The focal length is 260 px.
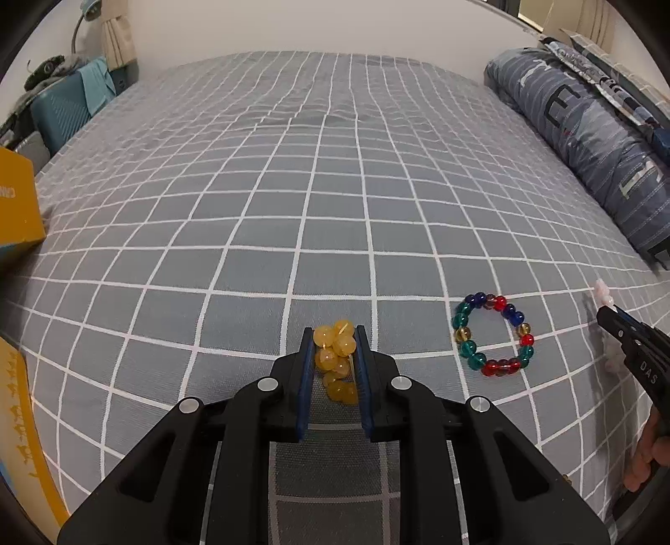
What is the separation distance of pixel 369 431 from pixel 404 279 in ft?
0.369

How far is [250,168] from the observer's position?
243 mm

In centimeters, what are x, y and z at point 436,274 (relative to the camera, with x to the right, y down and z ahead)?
(7.2, -0.1, 16.8)

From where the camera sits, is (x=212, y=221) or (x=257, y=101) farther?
(x=257, y=101)

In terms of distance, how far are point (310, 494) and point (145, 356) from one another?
0.113 meters

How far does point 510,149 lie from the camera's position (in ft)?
1.318

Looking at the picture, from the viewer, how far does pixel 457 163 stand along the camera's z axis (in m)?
0.306

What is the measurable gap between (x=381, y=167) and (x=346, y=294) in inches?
6.94

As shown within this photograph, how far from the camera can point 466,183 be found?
266 mm

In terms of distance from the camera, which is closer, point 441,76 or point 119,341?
point 119,341

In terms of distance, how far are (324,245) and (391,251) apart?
1.87 inches

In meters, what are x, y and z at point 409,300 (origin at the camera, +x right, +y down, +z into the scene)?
(0.047, 0.015, 0.153)

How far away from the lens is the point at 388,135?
0.333m

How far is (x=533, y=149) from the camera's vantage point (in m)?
0.446

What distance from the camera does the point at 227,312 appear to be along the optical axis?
138 mm

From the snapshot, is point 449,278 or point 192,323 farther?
point 449,278

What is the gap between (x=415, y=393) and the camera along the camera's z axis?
0.237ft
